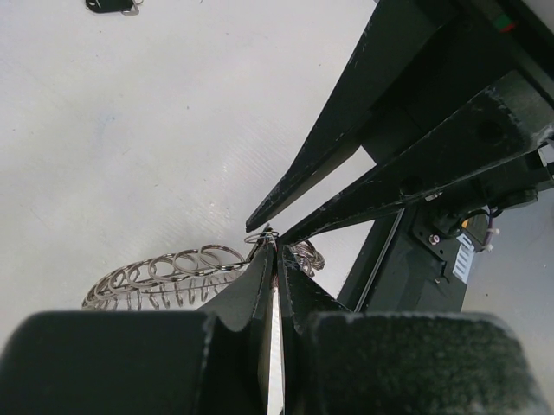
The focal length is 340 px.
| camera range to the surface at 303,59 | 46.7 centimetres |
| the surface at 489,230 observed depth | 52.4 centimetres |
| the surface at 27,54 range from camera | 31.3 centimetres |
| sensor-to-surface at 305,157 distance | 14.6 centimetres |
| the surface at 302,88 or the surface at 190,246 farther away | the surface at 302,88 |
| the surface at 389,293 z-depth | 40.8 centimetres |
